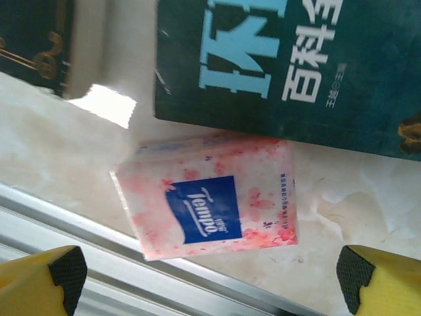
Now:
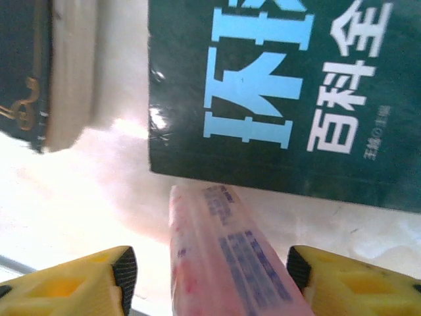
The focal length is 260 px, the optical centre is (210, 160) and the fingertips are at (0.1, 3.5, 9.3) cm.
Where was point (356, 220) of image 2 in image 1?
[324, 168]
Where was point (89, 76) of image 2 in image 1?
[101, 36]
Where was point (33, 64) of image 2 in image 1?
[56, 20]
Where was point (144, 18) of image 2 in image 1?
out of view
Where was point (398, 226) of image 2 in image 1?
[357, 174]
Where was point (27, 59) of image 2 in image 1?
[51, 16]
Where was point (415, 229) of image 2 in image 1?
[371, 177]
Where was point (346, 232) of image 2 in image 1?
[315, 179]
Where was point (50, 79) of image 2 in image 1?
[72, 33]
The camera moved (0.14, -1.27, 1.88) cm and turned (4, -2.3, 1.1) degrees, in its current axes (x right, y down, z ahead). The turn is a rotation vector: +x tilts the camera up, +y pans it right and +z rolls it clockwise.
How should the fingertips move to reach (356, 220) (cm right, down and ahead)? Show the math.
Same point in image 1: (324, 168)
Lens distortion: small
With the camera's turn undone = (324, 168) rotated by (-4, 2.3, -1.1) degrees = (338, 184)
Parallax in y = 184 - 220 = -36 px
Pixels from centre = 184 - 160 = 24 px
Depth = (focal length * move down - pixels from centre * move ahead) / parallax = (260 * (-1.27) - 24 * 1.88) / (-36) = (-330.2 - 45.12) / (-36) = -375.32 / (-36) = 10.4 cm
Right of the camera = (x - centre x) * depth / focal length = (356 - 210) * 10.4 / 260 = 5.8 cm
Down from the camera = (y - centre y) * depth / focal length = (220 - 160) * 10.4 / 260 = 2.4 cm
Offset = (right, down, depth) - fingertips = (5.8, 2.4, 10.4) - (0.1, 3.5, 9.3) = (5.7, -1.1, 1.1) cm
Between the fingers? no
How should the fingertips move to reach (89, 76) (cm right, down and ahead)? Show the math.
Same point in image 1: (101, 36)
Lens distortion: small
With the camera's turn undone = (101, 36) rotated by (-4, 2.3, -1.1) degrees = (114, 61)
Parallax in x = 114 - 89 = 25 px
Pixels from centre = 114 - 210 = -96 px
Depth = (focal length * move right - pixels from centre * move ahead) / parallax = (260 * 0.14 - (-96) * 1.88) / 25 = (36.4 - (-180.48)) / 25 = 216.88 / 25 = 8.7 cm
Right of the camera = (x - centre x) * depth / focal length = (89 - 210) * 8.7 / 260 = -4.0 cm
Down from the camera = (y - centre y) * depth / focal length = (76 - 160) * 8.7 / 260 = -2.8 cm
Offset = (right, down, depth) - fingertips = (-4.0, -2.8, 8.7) - (0.1, 3.5, 9.3) = (-4.1, -6.3, -0.6) cm
Between the fingers? no
